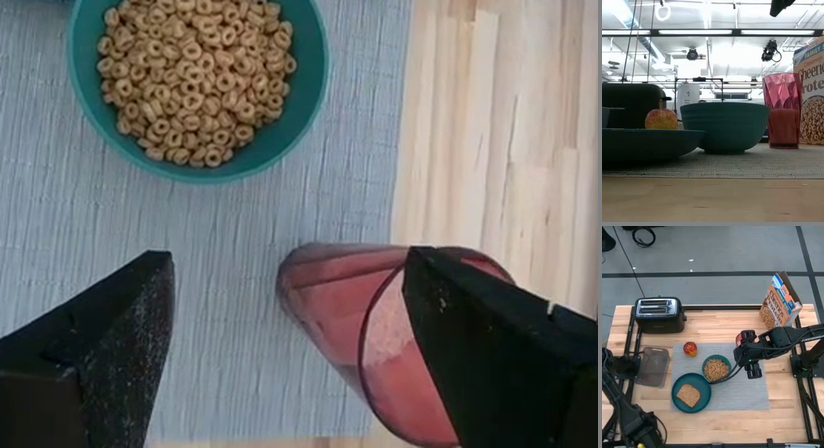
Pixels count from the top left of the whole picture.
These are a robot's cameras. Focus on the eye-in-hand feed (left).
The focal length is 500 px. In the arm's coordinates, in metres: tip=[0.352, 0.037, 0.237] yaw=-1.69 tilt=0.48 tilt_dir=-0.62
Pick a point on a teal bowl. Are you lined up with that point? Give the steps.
Teal bowl: pixel (199, 50)
Spot straight below the gripper: (175, 224)
Offset right in the picture ≈ 0.007 m
Offset up in the picture ≈ 0.105 m
Picture right, in the arm's axes = (cos(yaw), sin(yaw)) = (cos(-1.69), sin(-1.69)) = (-0.119, -0.993)
Picture up, in the arm's axes = (-sin(yaw), cos(yaw)) = (0.993, -0.119)
Move = offset right × picture right + offset up × picture up = 0.007 × (-0.119, -0.993) + 0.105 × (0.993, -0.119) = (0.103, -0.019) m
New position = tip + move = (0.352, 0.037) + (0.103, -0.019) = (0.455, 0.018) m
Distance to move = √(0.103² + (-0.019)²) = 0.105 m
Lined up (within 0.02 m)? 0.105 ≥ 0.02, so no
